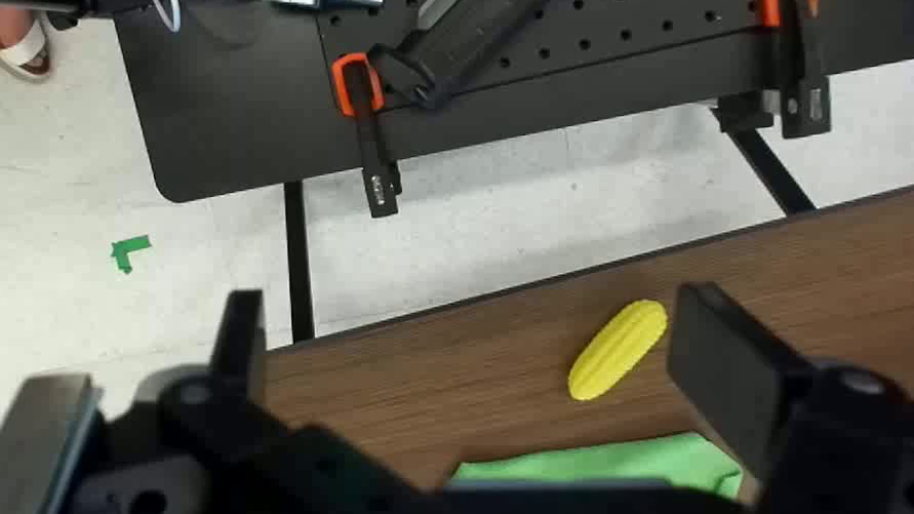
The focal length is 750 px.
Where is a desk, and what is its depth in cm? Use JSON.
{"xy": [467, 410], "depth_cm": 61.7}
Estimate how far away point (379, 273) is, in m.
1.40
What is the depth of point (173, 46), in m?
0.54
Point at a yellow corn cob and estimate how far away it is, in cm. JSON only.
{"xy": [619, 350], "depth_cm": 58.7}
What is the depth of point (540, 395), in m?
0.61
